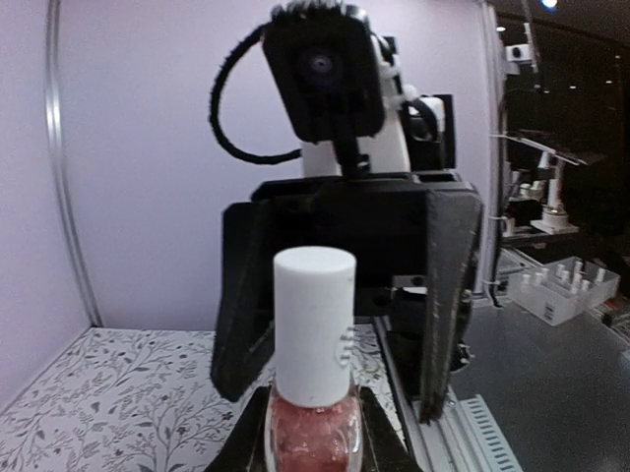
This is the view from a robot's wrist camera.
**Camera-wise, point (467, 132) or point (261, 423), which is closer?**
Point (261, 423) is nearer.

**Identify whichever of point (46, 387) and point (99, 302) lies farther from the camera.**
I'd go with point (99, 302).

**Estimate the distance from the camera to point (165, 192). (in cm) A rough figure will do.**
Close to 69 cm.

